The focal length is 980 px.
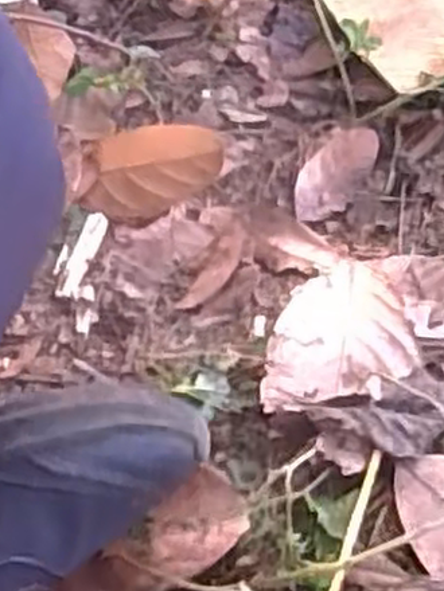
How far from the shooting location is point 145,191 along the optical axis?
2.026ft

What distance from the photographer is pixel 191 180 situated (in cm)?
61.1

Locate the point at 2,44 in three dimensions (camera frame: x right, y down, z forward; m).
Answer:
(-0.090, -0.103, 0.403)

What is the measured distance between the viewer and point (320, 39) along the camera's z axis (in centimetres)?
65.9

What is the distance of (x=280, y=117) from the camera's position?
0.65 metres

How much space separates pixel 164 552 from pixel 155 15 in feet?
1.27

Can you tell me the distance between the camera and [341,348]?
0.54 m

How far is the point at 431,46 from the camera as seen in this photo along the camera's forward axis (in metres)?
0.63

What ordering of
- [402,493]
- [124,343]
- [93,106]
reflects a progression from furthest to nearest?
[93,106]
[124,343]
[402,493]

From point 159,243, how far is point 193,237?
21mm

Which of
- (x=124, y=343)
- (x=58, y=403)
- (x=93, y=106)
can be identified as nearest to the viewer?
(x=58, y=403)

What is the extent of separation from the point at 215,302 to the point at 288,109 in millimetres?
155

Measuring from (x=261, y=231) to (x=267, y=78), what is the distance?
126mm

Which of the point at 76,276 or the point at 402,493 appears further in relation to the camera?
the point at 76,276

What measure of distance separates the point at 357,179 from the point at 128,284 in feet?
0.51

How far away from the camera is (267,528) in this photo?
48.9 cm

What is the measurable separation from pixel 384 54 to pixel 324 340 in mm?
207

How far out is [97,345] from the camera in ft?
1.87

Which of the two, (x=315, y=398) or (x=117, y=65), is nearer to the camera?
(x=315, y=398)

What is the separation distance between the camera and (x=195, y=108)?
65.4cm

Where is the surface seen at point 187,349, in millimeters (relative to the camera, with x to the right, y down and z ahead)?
(-19, 30, 564)

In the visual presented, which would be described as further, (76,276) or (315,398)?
(76,276)

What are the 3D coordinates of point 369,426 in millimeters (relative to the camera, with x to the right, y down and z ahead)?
(74, 65, 500)
